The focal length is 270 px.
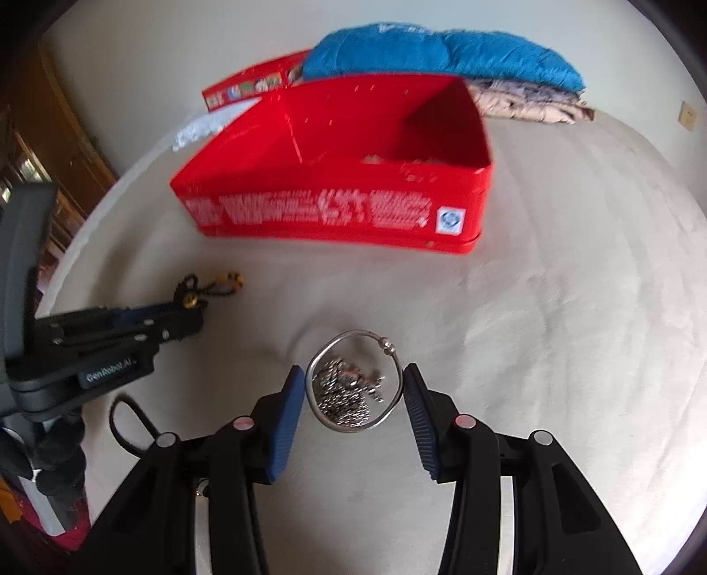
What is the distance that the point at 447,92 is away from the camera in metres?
0.239

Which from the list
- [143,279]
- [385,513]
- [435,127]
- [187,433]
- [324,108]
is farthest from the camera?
[324,108]

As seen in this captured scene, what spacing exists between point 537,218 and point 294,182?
191 mm

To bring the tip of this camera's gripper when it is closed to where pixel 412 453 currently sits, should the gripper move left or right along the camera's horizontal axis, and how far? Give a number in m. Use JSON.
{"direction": "right", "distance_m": 0.028}

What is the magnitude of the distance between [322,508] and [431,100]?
1.313ft

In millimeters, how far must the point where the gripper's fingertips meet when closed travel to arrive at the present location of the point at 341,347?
28

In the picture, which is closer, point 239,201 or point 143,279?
point 239,201

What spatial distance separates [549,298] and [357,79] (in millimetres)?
320

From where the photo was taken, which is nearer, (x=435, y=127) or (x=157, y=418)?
(x=157, y=418)

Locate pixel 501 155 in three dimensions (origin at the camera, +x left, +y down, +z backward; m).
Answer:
(-0.158, -0.156, -0.228)

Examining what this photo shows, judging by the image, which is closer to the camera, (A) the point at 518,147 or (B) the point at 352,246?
(B) the point at 352,246

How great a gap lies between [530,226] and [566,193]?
0.084m

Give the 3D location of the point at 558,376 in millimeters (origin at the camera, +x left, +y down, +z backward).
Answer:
(-120, 44, -122)

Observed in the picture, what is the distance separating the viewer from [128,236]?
0.284 meters

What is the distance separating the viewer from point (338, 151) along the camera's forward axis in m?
0.271

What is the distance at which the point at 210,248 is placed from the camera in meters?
0.222

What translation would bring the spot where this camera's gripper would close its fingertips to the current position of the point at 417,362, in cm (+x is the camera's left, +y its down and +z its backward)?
(-3.4, -0.3, -1.4)

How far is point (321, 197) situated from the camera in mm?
162

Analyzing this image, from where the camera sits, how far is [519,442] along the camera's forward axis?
67mm

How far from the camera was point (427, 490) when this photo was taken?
0.108m

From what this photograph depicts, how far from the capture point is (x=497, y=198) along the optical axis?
0.643 feet

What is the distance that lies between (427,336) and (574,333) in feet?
0.334

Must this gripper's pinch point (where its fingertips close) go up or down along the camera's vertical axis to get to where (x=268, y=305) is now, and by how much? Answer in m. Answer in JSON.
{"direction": "up", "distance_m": 0.033}

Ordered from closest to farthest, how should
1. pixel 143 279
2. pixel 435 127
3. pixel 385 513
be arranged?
pixel 385 513
pixel 143 279
pixel 435 127

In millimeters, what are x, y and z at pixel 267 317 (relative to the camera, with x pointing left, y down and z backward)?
(57, 11, -174)

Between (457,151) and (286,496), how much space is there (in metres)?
0.324

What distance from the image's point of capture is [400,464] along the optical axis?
0.387 feet
